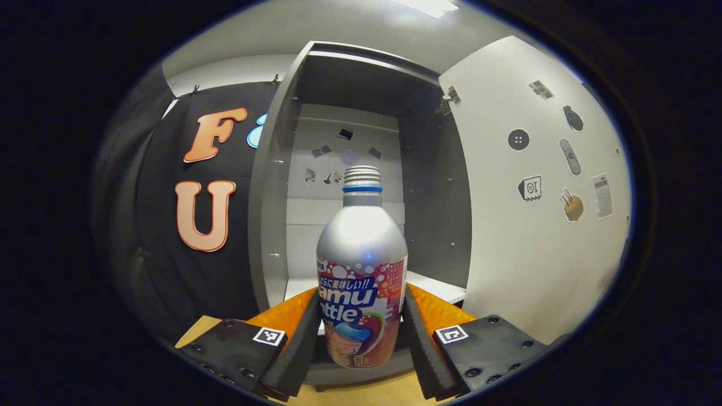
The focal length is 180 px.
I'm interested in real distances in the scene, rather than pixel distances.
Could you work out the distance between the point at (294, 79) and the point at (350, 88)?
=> about 26.4 centimetres
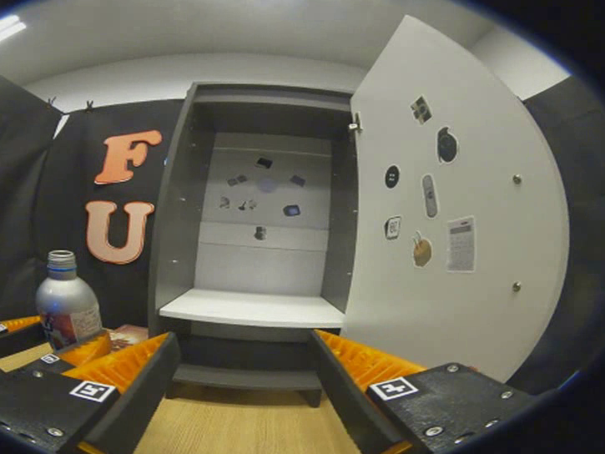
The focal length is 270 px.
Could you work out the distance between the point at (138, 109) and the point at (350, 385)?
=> about 129.6 centimetres
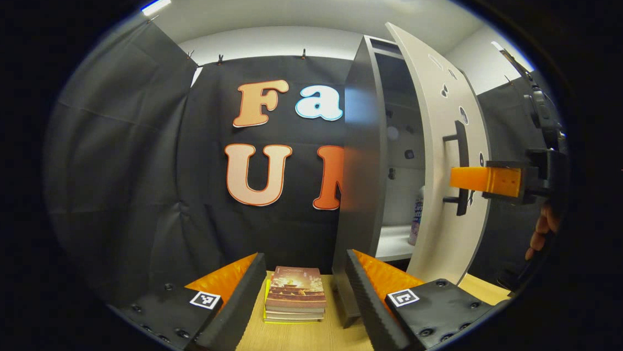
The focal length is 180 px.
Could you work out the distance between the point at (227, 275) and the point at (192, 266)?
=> about 98.4 centimetres
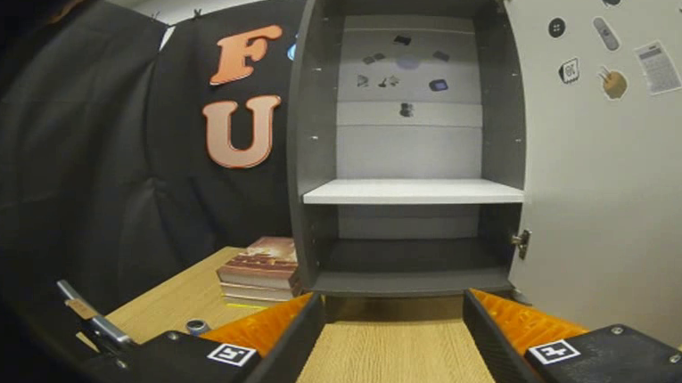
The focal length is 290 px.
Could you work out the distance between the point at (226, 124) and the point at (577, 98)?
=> about 104.1 centimetres
